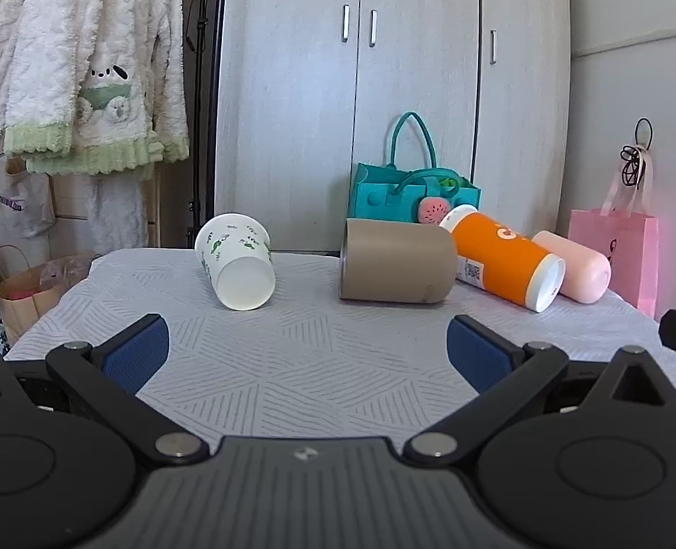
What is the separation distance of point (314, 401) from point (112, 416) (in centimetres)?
20.1

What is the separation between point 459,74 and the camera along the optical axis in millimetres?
1051

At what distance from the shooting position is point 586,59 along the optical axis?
1062 millimetres

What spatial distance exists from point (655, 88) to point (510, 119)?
1.462 feet

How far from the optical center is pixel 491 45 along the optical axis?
103.7 centimetres

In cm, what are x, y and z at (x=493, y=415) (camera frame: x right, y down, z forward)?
(2.7, 2.5, 7.0)

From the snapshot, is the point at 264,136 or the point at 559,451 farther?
the point at 264,136

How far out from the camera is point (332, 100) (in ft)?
3.333

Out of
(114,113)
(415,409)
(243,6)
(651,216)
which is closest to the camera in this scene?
(415,409)

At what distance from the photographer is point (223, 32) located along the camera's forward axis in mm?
904

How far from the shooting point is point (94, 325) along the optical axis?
296 mm

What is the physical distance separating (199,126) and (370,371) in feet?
3.107

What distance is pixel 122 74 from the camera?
0.643 meters

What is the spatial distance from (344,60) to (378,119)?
17.4 centimetres

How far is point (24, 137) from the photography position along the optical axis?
512 mm

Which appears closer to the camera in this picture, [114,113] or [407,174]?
[114,113]

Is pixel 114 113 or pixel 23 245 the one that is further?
pixel 23 245

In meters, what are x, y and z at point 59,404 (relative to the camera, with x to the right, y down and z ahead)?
(-0.061, 0.032, 0.081)

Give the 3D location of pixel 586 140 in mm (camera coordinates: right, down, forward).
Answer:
(763, -375, 1123)

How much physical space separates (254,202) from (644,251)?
950mm

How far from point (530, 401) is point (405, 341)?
26.5 centimetres

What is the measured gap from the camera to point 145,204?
42.71 inches

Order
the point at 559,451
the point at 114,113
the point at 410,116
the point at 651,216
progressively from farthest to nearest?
the point at 410,116 → the point at 651,216 → the point at 114,113 → the point at 559,451
